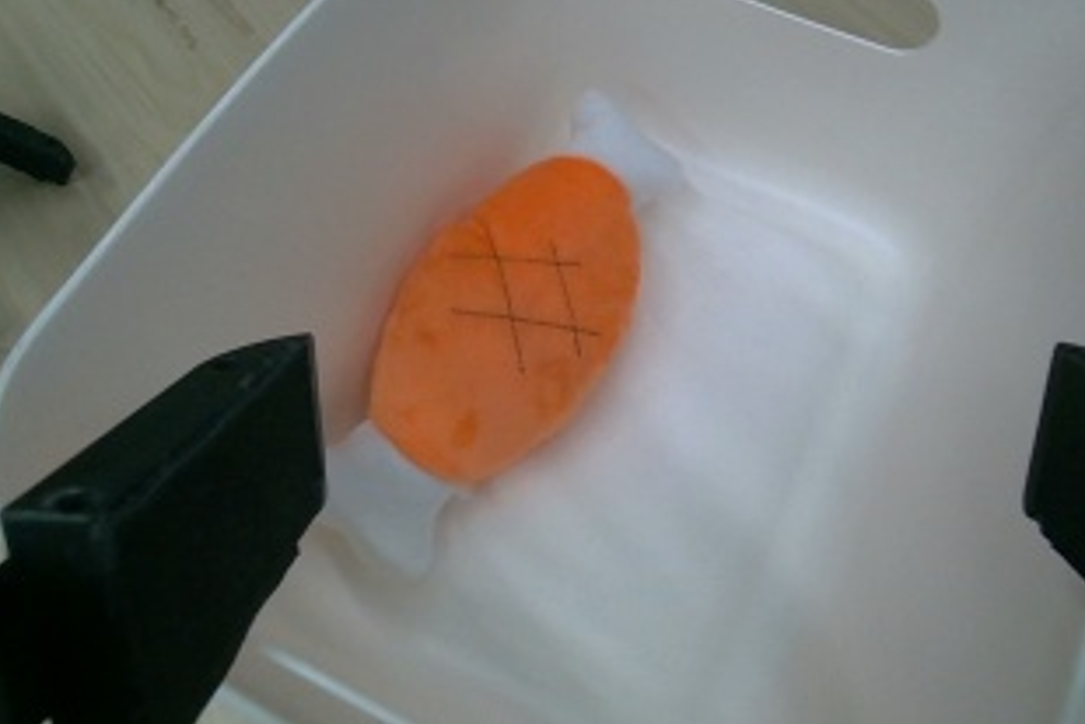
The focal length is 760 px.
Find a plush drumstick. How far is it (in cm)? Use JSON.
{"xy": [509, 316], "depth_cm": 25.0}
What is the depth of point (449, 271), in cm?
25.3
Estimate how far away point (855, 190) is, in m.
0.317
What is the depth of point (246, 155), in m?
0.174
